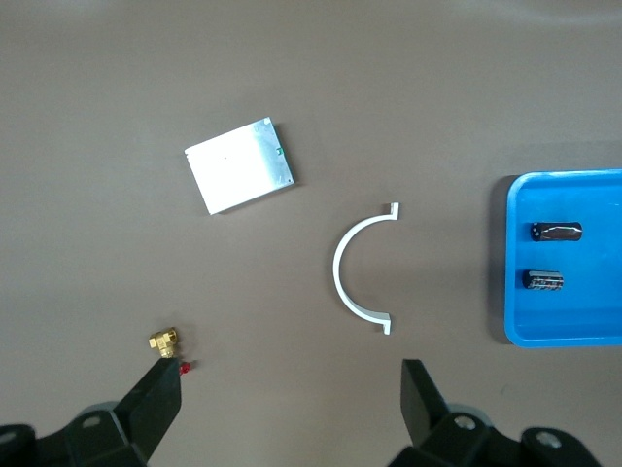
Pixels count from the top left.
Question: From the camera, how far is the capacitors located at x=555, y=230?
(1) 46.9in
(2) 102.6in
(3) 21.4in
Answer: (3) 21.4in

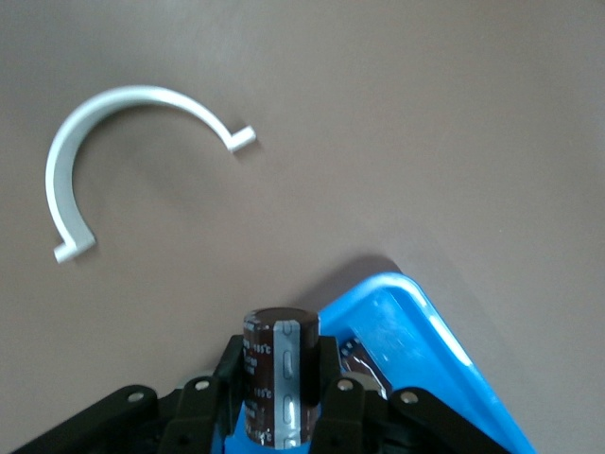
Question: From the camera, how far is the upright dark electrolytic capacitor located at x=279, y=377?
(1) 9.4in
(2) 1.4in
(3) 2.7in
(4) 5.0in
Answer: (4) 5.0in

